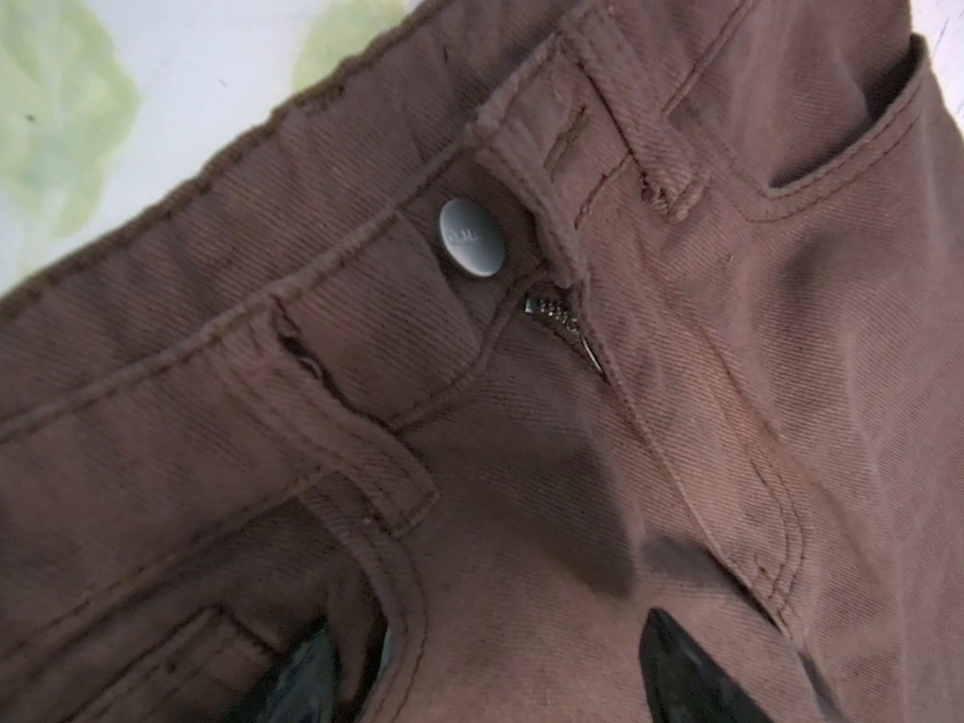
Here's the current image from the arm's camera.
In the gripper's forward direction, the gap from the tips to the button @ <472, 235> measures 1.3 inches.
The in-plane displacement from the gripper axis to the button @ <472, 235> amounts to 0.1 inches left and 3.0 inches up.
